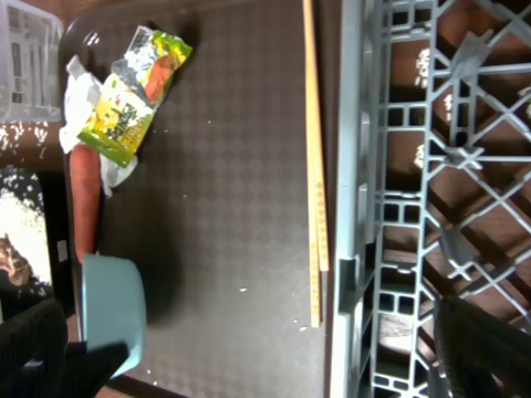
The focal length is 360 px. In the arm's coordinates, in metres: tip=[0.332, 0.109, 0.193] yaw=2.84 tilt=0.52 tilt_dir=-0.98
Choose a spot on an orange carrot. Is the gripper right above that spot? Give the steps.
Orange carrot: pixel (85, 178)
Going straight down, the gripper lands at: (334, 244)
Offset right in the picture ≈ -0.266 m
Offset up in the picture ≈ 0.023 m
Picture right, in the arm's axes = (cos(yaw), sin(yaw)) = (cos(2.84), sin(2.84)) = (-0.955, 0.297)
Picture up, in the arm's axes = (-sin(yaw), cos(yaw)) = (-0.297, -0.955)
Move = offset right * picture right + offset up * picture up = -0.266 * (-0.955, 0.297) + 0.023 * (-0.297, -0.955) = (0.247, -0.101) m
Target = tip + move = (0.332, 0.109) + (0.247, -0.101) = (0.579, 0.008) m
Distance to move = sqrt(0.247^2 + (-0.101)^2) = 0.267 m
Lined up (within 0.02 m)? 0.267 >= 0.02, so no
